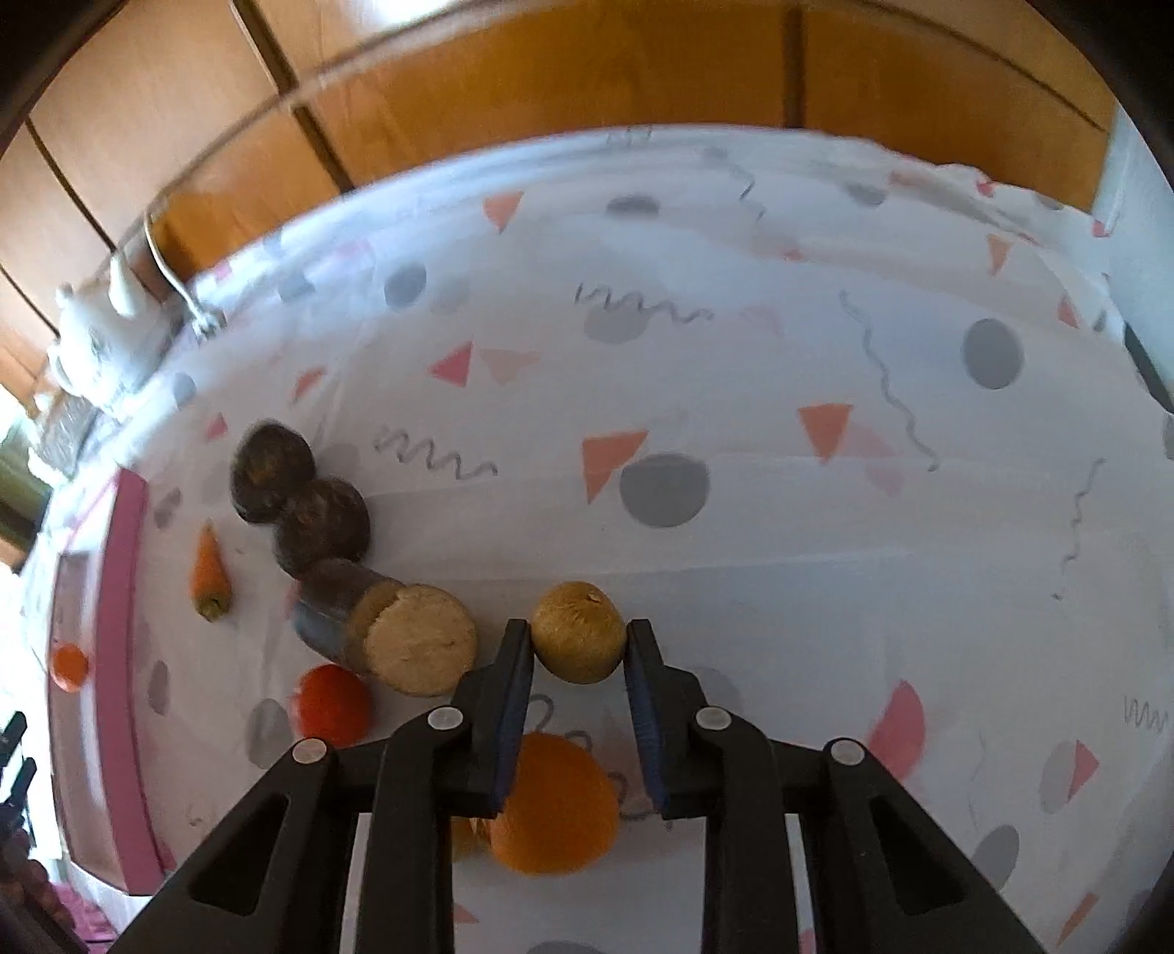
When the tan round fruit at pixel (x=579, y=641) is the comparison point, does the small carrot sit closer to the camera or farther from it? farther
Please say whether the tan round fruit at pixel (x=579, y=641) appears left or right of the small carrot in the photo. right
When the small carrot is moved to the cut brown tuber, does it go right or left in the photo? right
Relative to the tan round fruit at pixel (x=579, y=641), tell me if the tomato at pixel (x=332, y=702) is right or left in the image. left
